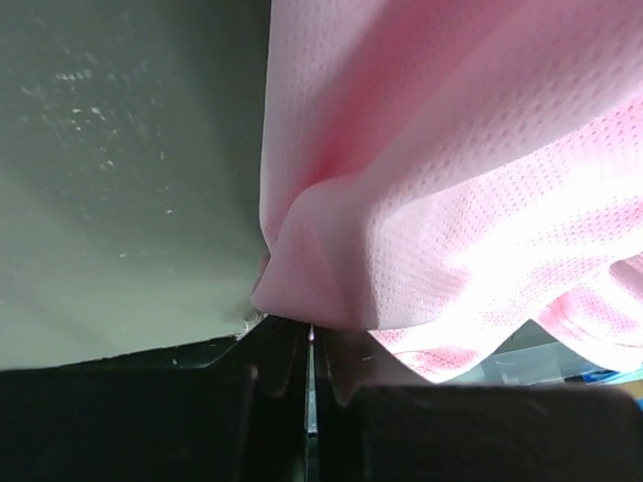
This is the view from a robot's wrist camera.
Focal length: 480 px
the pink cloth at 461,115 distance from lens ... 7cm
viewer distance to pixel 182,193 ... 10cm
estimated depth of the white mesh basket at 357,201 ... Not in frame
